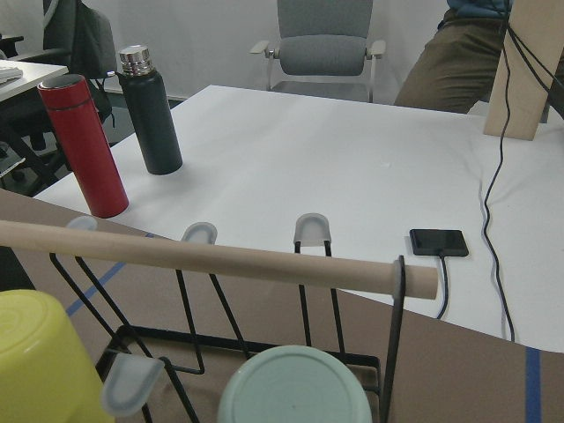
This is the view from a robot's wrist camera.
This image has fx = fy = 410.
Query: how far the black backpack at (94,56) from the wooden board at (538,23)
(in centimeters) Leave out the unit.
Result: 193
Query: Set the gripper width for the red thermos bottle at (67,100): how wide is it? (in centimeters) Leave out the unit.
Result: 6
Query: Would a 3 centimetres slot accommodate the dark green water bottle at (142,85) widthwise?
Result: no
